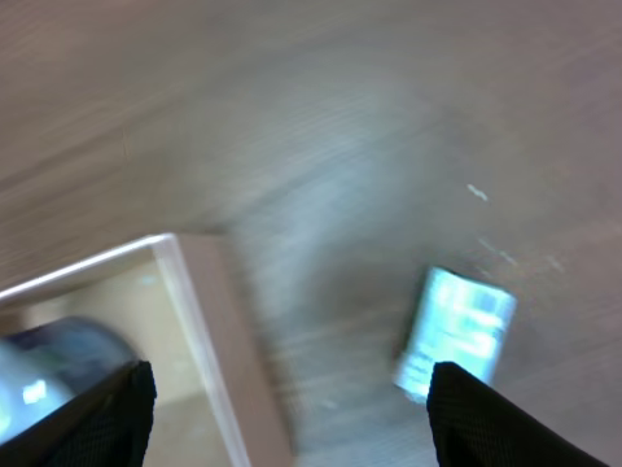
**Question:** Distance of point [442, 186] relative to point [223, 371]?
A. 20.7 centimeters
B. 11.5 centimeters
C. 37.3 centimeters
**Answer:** A

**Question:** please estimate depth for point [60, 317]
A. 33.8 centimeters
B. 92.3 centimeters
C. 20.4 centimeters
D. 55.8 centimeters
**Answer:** A

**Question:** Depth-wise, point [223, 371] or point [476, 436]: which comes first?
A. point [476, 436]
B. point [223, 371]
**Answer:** A

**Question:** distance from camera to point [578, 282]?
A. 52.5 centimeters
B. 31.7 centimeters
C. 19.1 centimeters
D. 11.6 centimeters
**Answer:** B

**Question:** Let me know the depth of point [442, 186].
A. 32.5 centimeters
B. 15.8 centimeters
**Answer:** A

